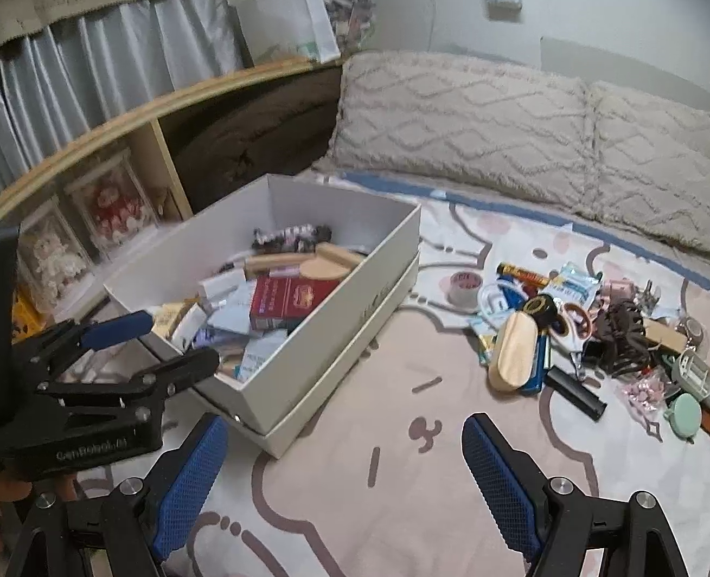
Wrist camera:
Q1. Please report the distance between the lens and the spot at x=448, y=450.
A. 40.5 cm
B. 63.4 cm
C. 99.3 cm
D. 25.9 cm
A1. D.

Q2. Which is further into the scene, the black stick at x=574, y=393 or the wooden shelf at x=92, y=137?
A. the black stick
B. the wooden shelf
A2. B.

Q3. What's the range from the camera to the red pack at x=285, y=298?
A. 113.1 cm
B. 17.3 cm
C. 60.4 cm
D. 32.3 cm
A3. D.

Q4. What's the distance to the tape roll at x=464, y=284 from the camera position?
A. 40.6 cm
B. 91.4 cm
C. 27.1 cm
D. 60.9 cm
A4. A.

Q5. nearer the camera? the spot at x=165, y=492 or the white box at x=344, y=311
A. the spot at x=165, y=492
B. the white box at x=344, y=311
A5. A.

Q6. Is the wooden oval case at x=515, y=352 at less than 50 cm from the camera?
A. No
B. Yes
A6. B.

